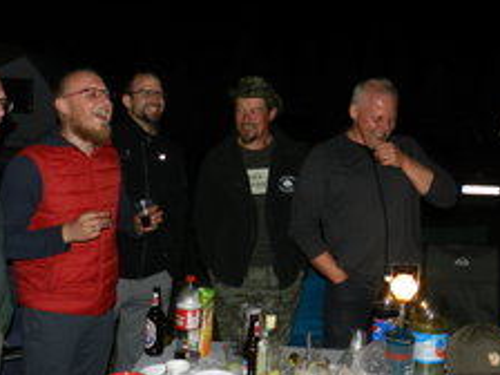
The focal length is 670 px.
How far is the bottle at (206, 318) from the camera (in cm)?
264.8
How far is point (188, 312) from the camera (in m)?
2.527
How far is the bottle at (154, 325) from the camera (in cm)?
260.6
